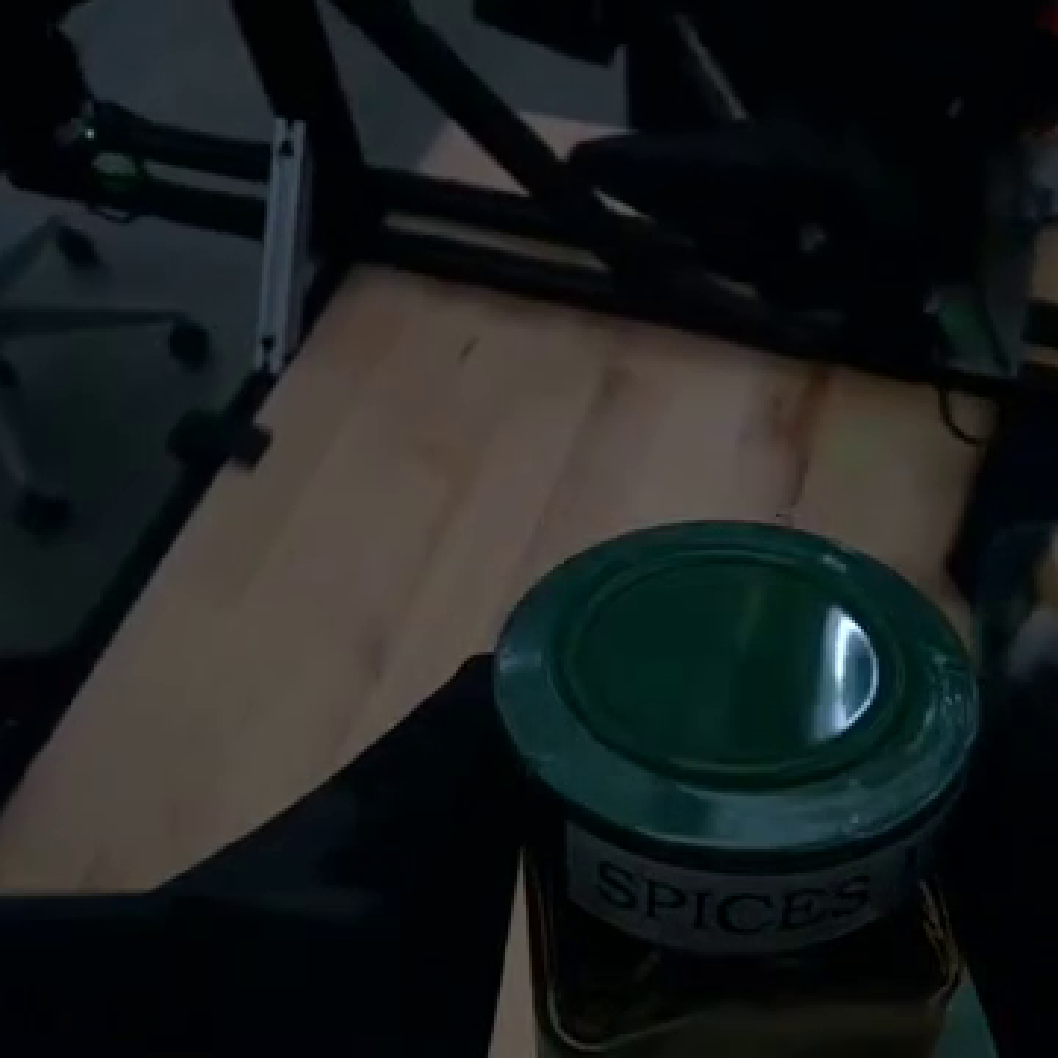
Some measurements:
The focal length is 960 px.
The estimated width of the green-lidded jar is 3.6 centimetres.
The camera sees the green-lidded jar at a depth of 8.6 centimetres.
